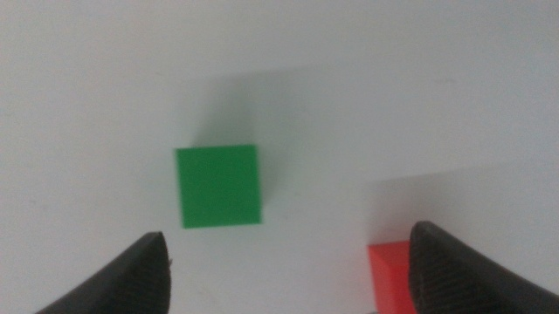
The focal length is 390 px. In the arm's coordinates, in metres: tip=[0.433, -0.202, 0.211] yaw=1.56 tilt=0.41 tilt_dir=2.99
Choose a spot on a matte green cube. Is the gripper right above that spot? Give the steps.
Matte green cube: at (218, 169)
Going straight down, the gripper lands at: (274, 204)
Offset right in the image ≈ -0.034 m
Offset up in the image ≈ 0.027 m
Image right, in the arm's axes = (cos(yaw), sin(yaw)) = (cos(1.56), sin(1.56)) = (0.011, 1.000)
Image up, in the arm's axes = (-sin(yaw), cos(yaw)) = (-1.000, 0.011)
Move = offset right × image right + offset up × image up = -0.034 × (0.011, 1.000) + 0.027 × (-1.000, 0.011) = (-0.027, -0.034) m
Goal = tip + move = (0.433, -0.202) + (-0.027, -0.034) = (0.406, -0.236) m
Distance to move = √((-0.027)² + (-0.034)²) = 0.043 m
Lined up (within 0.02 m)? 0.043 ≥ 0.02, so no
